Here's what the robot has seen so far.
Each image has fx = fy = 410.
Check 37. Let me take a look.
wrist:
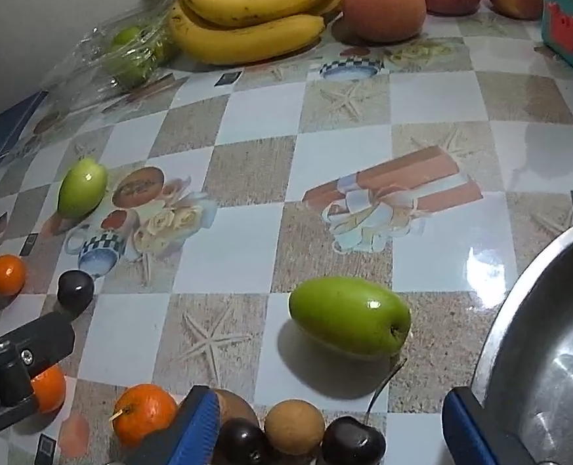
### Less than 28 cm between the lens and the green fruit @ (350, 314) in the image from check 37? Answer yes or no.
Yes

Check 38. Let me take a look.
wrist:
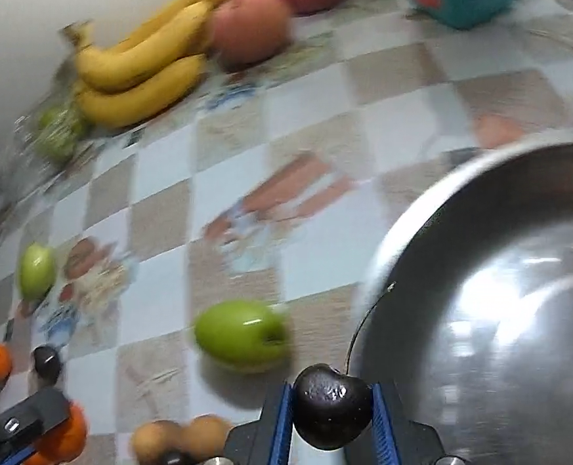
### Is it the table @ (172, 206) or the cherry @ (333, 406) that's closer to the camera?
The cherry, I think.

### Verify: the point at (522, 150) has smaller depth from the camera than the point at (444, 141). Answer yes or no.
Yes

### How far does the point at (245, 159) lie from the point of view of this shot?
29.1 cm or so.

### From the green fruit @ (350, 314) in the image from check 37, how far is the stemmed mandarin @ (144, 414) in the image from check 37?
11.2 cm

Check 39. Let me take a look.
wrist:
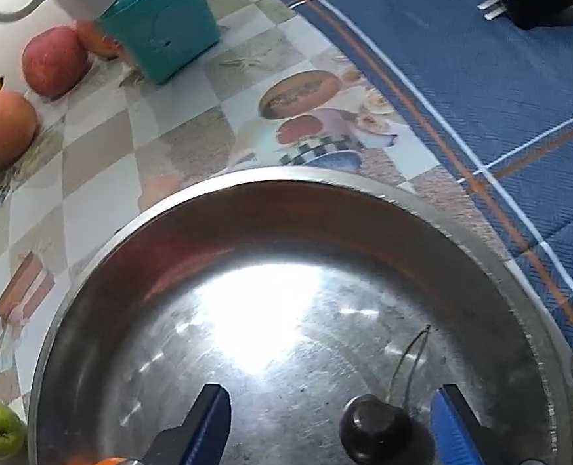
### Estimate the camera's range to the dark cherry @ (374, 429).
Close to 13.0 cm.

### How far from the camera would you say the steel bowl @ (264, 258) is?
About 19.4 cm from the camera.

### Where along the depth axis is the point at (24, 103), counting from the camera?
31.8 cm, roughly.

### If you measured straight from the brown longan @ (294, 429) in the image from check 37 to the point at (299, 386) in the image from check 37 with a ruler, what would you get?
Around 3.1 cm.

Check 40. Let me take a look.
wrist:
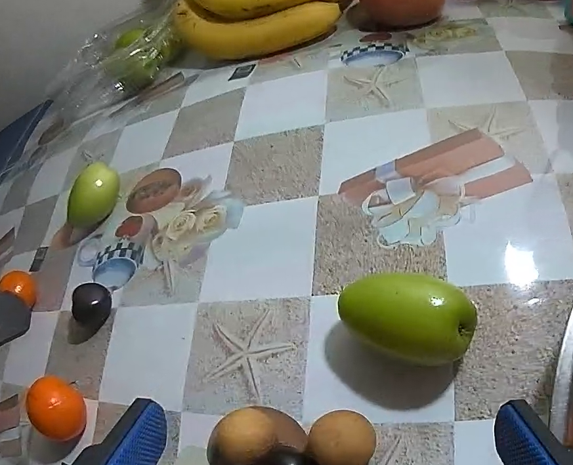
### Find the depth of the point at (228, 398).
It's 18.5 cm away.

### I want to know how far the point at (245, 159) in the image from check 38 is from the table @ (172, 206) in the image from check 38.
That's roughly 6.7 cm.

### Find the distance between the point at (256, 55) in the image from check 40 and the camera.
It's about 34.6 cm away.

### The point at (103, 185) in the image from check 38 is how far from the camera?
I'd estimate 37.0 cm.

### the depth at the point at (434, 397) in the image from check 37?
Around 16.5 cm.

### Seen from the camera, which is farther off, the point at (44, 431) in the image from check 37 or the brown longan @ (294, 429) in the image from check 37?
The point at (44, 431) in the image from check 37.

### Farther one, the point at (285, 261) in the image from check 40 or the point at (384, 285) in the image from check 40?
The point at (285, 261) in the image from check 40.

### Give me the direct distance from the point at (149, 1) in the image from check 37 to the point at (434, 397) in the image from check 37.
approx 55.9 cm

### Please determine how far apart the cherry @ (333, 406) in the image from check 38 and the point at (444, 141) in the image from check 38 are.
Close to 17.5 cm.

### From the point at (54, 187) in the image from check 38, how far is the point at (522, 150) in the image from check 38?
approx 47.7 cm

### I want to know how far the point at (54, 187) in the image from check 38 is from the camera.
It's roughly 43.4 cm from the lens.

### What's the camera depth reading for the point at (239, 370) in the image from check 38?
19.0 cm or so.

